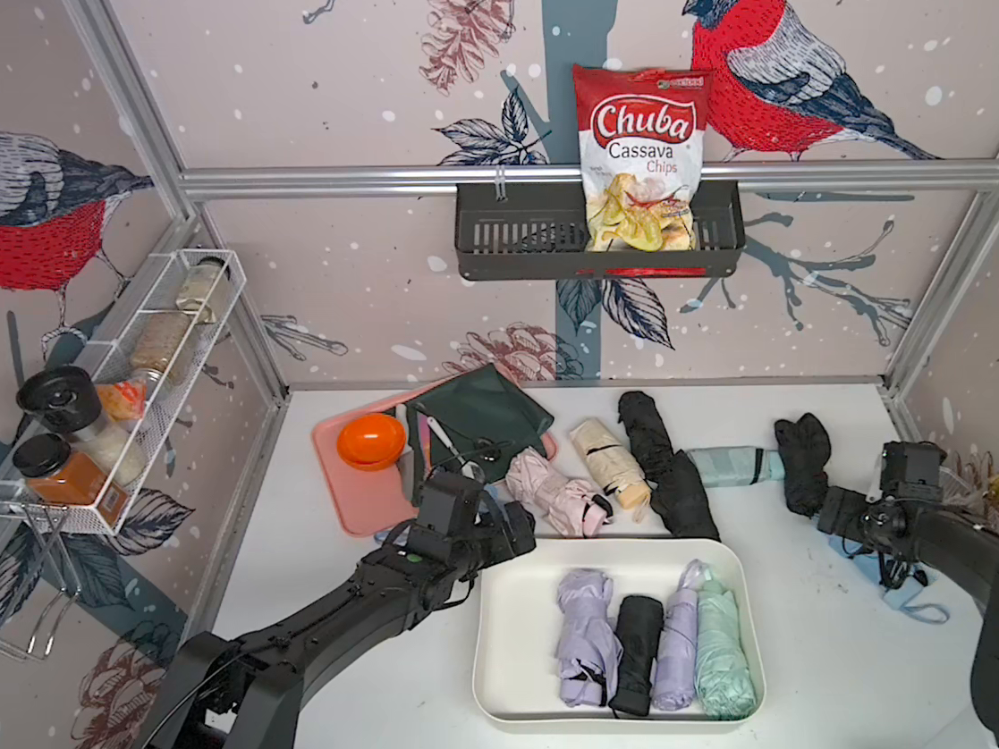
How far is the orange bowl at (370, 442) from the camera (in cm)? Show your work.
True span ≈ 10.8 cm
Endpoints: (336, 442), (403, 442)
Span in the image = 403 − 336 = 67 px
Focal length ≈ 650 px
Depth = focal length × true span / span in the image = 650 × 10.8 / 67 = 104.8 cm
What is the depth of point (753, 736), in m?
0.833
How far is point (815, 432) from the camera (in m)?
1.077
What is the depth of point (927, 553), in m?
0.667
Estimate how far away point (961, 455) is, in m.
1.095
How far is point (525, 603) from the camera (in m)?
0.935
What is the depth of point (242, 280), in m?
0.945
